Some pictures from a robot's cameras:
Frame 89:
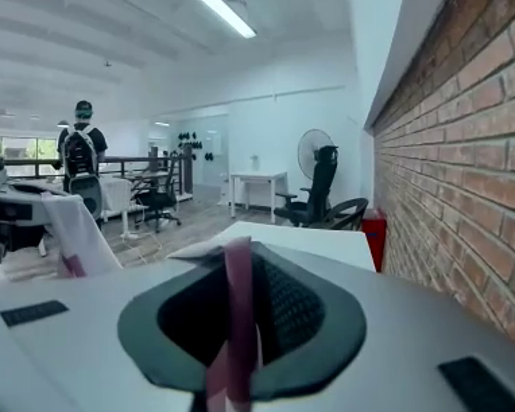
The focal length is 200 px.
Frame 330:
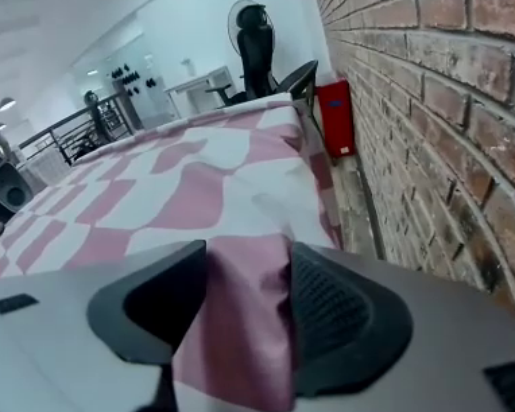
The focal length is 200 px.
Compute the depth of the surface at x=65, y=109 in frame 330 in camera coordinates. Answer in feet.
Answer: Close to 11.4 feet.
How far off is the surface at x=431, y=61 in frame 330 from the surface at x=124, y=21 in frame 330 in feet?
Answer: I get 13.8 feet.
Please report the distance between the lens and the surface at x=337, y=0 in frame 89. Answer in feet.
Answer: About 5.6 feet from the camera.
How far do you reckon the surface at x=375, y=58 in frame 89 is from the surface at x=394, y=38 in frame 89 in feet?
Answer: About 1.6 feet, straight-line.
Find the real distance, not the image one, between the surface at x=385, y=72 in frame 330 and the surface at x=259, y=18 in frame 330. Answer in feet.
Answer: Around 4.2 feet.
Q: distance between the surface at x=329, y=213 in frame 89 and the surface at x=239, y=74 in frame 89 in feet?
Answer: Best guess: 10.4 feet.
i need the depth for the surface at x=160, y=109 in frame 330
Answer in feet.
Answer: Close to 17.1 feet.
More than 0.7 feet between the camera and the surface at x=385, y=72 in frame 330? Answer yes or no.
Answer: Yes
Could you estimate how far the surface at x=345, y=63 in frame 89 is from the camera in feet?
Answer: Close to 8.5 feet.
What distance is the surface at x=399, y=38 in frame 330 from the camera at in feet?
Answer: 0.8 feet or so.
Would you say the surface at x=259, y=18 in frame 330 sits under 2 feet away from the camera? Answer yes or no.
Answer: No
